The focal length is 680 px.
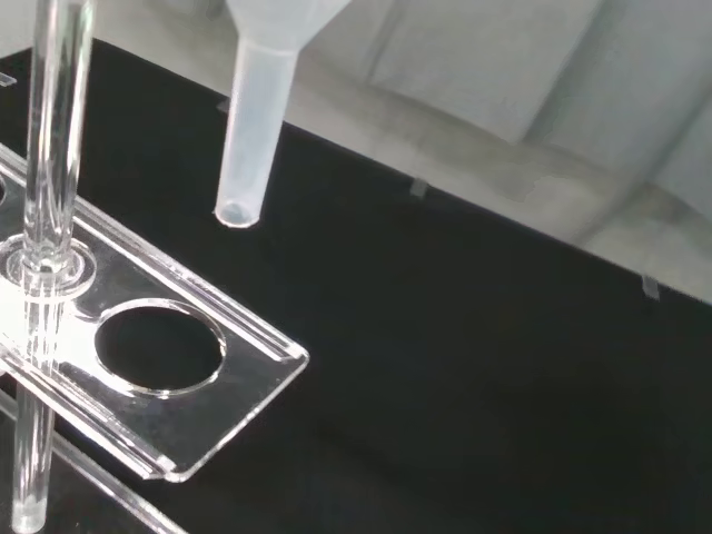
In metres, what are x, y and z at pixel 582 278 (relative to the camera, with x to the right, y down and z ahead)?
(0.248, 0.012, 0.758)

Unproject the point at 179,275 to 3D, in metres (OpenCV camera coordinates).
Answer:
(-0.064, 0.003, 0.243)

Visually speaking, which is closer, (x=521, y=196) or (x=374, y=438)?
(x=374, y=438)

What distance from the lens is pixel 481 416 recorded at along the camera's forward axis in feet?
1.758

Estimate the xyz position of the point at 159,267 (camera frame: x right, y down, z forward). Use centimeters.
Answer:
(-7.1, 0.0, 24.4)

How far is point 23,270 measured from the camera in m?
0.239

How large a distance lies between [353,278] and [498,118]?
51.7cm

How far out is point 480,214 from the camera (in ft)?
2.614

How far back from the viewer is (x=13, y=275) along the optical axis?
23.8 cm

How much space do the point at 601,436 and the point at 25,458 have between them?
0.436m

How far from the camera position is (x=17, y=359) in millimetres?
215

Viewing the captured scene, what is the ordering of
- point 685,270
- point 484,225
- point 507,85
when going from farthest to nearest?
point 685,270
point 507,85
point 484,225

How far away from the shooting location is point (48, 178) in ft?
0.717

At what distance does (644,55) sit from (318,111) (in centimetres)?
49.8

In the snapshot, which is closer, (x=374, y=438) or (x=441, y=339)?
(x=374, y=438)

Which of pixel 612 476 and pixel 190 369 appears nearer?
pixel 190 369

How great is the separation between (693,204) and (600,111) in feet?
0.684

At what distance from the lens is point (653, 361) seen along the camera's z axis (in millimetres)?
678

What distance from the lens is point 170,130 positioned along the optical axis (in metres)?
0.715

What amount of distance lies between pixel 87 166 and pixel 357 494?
38.5 centimetres

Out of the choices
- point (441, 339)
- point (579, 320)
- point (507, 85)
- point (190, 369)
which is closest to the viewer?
point (190, 369)

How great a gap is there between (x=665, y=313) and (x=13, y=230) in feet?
2.264

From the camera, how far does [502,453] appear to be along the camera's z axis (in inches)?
20.22
